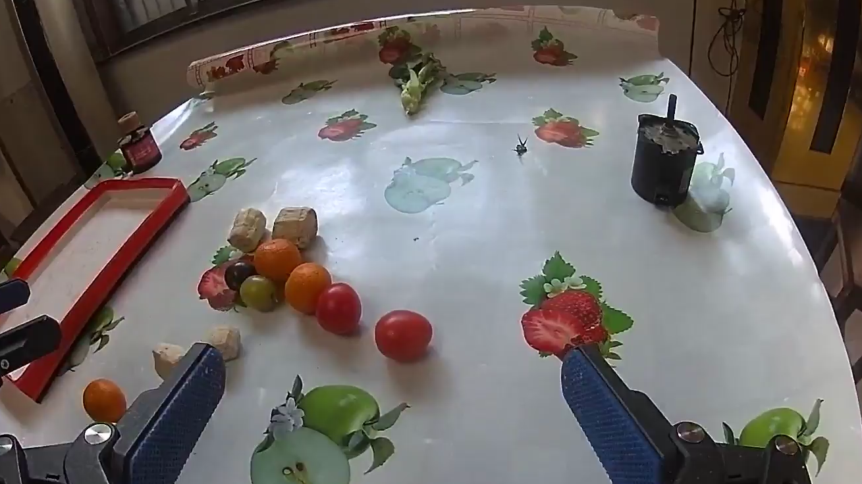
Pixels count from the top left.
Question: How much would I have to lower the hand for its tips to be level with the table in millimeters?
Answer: 68 mm.

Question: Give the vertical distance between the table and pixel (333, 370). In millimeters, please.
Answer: 0 mm.

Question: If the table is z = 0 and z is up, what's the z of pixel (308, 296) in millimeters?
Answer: 20 mm.

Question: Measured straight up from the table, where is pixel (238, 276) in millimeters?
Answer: 17 mm.

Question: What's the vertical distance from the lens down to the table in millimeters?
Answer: 176 mm.

